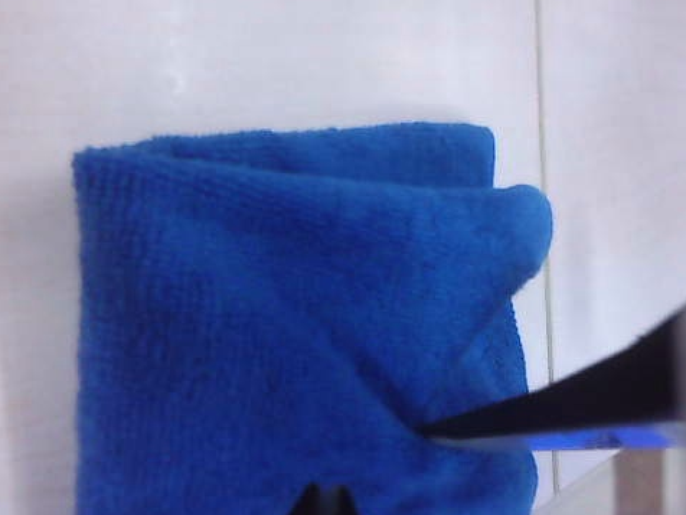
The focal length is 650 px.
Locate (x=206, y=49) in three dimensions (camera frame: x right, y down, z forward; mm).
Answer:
(-36, -55, 175)

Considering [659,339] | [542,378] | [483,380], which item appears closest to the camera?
[659,339]

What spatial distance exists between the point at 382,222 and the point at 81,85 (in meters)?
0.078

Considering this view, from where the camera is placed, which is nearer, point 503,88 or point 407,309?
point 407,309

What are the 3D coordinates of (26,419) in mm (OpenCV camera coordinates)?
(-71, 36, 156)

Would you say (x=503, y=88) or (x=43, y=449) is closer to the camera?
(x=43, y=449)

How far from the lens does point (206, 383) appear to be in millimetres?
152

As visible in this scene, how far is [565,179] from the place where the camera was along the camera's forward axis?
0.277 meters

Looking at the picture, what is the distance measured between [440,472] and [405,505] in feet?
0.044

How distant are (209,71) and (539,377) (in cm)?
18.4

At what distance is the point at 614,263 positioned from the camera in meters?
0.306

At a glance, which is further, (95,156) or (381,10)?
(381,10)

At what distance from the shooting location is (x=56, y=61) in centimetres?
15.4

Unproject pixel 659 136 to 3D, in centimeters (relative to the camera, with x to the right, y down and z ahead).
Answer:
(16.2, -6.2, 32.4)

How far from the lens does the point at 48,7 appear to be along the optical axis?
15.2cm

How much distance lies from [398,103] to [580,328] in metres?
0.143

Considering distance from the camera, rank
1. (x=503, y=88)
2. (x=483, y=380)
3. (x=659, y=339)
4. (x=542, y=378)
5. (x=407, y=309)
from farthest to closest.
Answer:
(x=542, y=378) → (x=503, y=88) → (x=483, y=380) → (x=407, y=309) → (x=659, y=339)

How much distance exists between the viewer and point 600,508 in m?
0.312

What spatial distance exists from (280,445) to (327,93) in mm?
103

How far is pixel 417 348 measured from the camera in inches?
6.99

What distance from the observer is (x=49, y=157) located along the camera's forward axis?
0.506 ft

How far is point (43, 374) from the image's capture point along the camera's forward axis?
15.7cm

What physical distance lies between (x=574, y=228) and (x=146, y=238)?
0.661 feet
